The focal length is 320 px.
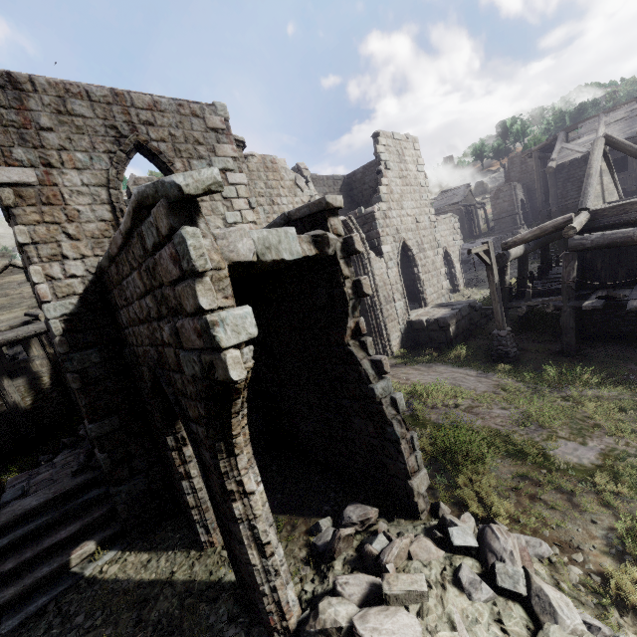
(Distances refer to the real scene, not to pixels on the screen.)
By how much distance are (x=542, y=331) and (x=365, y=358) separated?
12.4 metres

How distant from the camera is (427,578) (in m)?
4.87

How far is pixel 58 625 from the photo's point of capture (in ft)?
20.3

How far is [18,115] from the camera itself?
6.94 meters

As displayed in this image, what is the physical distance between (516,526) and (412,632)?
2.91 meters

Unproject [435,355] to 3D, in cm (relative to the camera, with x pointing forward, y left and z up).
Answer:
(1435, -527, -168)

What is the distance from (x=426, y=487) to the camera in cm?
656

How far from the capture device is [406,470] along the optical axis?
637 cm

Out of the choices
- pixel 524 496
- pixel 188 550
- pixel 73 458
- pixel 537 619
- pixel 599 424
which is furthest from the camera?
pixel 73 458

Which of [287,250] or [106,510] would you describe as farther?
[106,510]

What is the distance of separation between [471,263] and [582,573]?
2629cm

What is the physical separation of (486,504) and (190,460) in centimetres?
617

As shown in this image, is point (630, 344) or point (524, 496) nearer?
point (524, 496)

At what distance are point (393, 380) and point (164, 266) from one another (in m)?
10.4

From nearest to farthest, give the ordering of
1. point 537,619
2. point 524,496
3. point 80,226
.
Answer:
point 537,619 < point 524,496 < point 80,226

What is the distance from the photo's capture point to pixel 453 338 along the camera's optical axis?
15.1 meters

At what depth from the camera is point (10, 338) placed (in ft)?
43.5

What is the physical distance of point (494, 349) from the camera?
42.5 ft

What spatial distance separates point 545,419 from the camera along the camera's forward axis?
28.1 ft

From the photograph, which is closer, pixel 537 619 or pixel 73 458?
pixel 537 619

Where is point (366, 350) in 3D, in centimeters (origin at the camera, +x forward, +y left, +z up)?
(668, -101, -68)

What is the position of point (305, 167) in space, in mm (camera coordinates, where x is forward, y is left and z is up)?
(18188, 767, 8611)

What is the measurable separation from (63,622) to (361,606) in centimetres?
604
